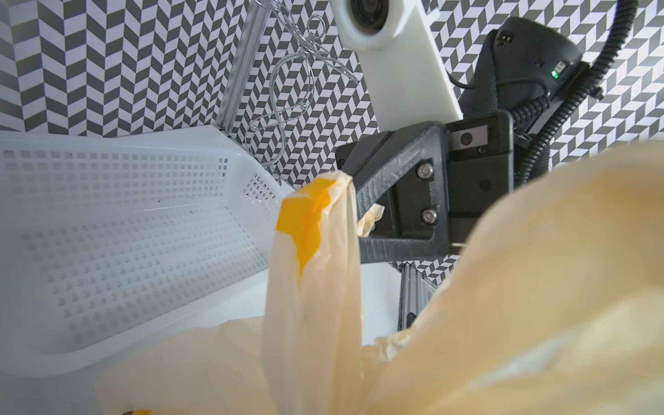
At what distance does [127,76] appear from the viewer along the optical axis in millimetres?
415

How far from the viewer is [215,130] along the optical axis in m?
0.662

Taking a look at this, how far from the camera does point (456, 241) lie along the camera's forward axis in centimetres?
13.2

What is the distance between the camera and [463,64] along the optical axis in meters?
0.540

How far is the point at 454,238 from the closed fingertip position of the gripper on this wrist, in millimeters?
82

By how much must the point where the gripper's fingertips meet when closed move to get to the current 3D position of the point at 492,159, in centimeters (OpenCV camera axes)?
(7.4, -7.8, 2.3)

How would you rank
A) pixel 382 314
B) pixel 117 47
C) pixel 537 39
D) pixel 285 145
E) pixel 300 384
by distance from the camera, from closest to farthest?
pixel 300 384 → pixel 537 39 → pixel 117 47 → pixel 382 314 → pixel 285 145

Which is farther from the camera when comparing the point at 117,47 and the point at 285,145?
the point at 285,145

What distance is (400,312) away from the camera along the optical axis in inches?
23.64

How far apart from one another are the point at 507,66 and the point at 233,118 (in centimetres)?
72.6

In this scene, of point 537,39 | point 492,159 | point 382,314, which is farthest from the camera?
point 382,314

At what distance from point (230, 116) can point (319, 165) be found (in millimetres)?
294

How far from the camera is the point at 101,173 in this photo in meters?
0.331

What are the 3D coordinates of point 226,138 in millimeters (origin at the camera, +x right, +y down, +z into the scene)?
(-344, -214, 664)

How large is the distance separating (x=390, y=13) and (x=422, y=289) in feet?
2.301

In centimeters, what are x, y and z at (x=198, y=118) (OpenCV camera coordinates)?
(-39.0, -24.6, 61.0)

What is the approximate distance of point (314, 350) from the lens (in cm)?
6.7

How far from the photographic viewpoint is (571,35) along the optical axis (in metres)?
0.480

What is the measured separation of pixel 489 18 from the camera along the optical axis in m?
0.499

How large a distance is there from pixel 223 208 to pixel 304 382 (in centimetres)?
50.8

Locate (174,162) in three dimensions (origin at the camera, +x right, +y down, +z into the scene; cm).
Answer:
(-29.6, -9.0, 39.9)

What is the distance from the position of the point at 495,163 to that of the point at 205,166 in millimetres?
479

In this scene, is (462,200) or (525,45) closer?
(462,200)

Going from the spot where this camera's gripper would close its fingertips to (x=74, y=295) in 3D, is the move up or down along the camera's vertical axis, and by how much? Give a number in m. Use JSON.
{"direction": "down", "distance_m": 0.037}

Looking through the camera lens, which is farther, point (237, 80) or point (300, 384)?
point (237, 80)

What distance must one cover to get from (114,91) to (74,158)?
18.3 centimetres

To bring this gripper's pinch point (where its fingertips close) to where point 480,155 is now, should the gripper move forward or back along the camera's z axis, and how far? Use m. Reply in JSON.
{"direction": "forward", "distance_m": 0.028}
